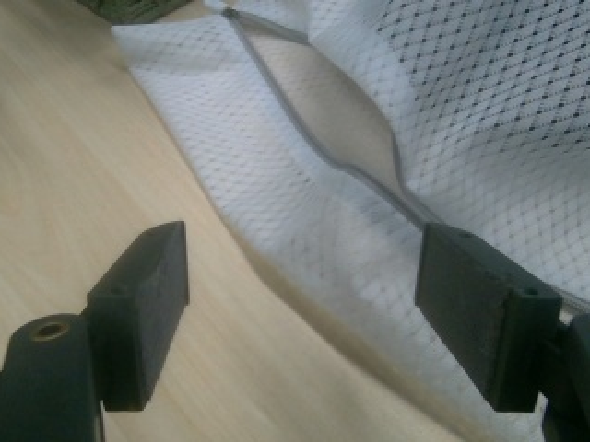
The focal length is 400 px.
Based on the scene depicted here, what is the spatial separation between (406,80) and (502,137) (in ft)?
0.156

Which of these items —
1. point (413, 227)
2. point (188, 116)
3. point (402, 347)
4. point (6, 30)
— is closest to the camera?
point (402, 347)

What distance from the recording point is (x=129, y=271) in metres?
0.074

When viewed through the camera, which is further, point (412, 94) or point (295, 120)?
point (295, 120)

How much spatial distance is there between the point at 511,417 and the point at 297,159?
5.41 inches

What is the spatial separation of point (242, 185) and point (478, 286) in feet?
0.443

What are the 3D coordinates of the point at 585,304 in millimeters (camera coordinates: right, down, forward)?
(115, 33, 166)

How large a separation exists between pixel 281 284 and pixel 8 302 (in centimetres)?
11.9

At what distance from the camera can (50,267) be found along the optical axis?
0.175 meters

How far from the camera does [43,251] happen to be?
0.179 meters

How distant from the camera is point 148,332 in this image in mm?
71

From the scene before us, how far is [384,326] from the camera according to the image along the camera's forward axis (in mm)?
154

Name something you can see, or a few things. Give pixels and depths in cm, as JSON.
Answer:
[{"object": "netting", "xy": [448, 118], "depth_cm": 18.2}]

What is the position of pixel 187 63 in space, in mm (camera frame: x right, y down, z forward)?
(-67, -98, 244)

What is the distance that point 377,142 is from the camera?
0.212 m

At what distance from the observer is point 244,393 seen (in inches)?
5.90

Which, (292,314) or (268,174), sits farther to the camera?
(268,174)

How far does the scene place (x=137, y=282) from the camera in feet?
0.230
